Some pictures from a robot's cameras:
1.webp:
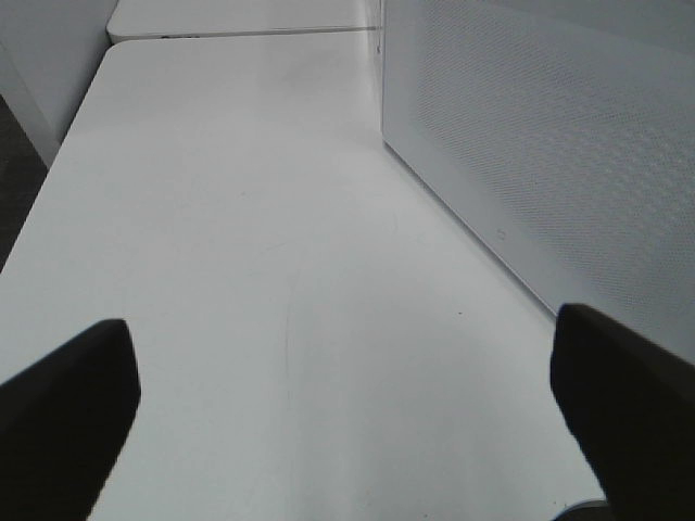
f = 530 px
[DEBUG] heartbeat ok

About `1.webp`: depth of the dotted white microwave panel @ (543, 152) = 35cm
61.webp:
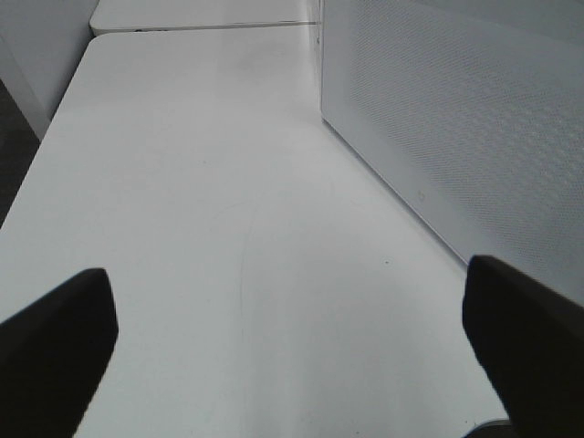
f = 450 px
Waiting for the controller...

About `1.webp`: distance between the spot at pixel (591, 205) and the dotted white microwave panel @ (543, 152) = 5cm
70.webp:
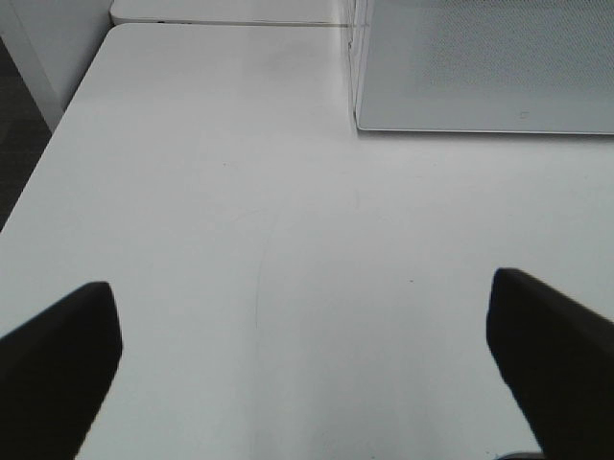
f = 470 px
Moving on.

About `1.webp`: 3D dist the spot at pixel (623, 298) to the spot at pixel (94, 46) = 66cm
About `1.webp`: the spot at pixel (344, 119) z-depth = 58cm
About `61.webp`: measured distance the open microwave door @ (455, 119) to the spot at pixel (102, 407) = 35cm
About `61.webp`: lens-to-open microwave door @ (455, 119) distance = 34cm
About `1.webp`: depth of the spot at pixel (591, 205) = 33cm
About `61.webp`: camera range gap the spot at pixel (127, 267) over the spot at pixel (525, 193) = 11cm
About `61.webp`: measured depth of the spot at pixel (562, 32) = 24cm
